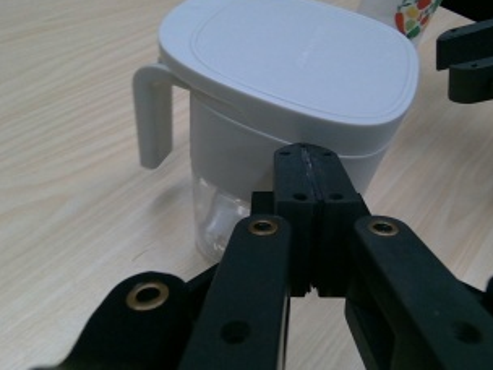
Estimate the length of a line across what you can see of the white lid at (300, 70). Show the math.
Physical size: about 9.3 cm
Opposite edges: (159, 28), (409, 103)
Size in pixels = sqrt((409 - 159)^2 + (103 - 28)^2) = 261 px
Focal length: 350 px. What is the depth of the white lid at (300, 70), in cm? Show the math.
Depth = focal length * physical size / size in pixels = 350 * 9.3 / 261 = 12.5 cm
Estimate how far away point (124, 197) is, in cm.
20.6
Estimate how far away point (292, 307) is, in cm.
17.9
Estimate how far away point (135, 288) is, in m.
0.060
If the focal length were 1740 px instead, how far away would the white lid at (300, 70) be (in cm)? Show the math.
Depth = focal length * physical size / size in pixels = 1740 * 9.3 / 261 = 62.0 cm
